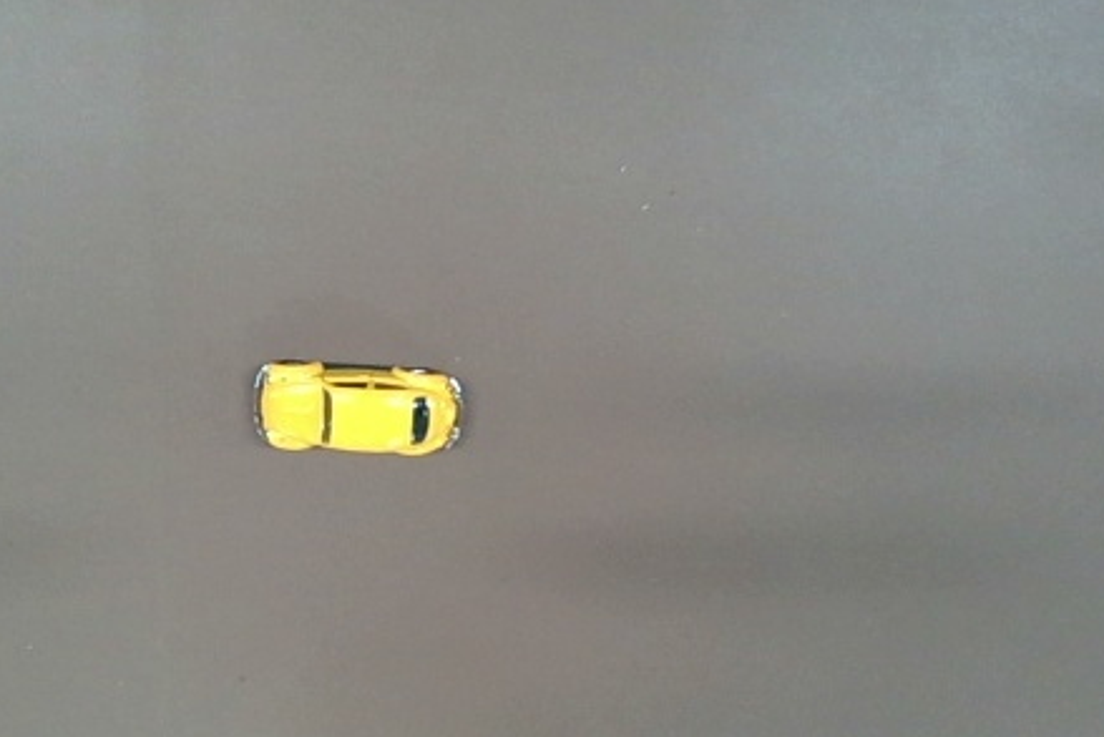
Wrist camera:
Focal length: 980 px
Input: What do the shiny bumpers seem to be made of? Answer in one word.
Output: Metal
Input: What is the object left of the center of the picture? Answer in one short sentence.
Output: It is a yellow toy car.
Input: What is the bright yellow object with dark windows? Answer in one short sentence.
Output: It is a small toy car seen from above.
Input: How wide do my fingers need to spread to hold the car @ column 360, row 411?
Output: Maybe 4.6 centimeters.
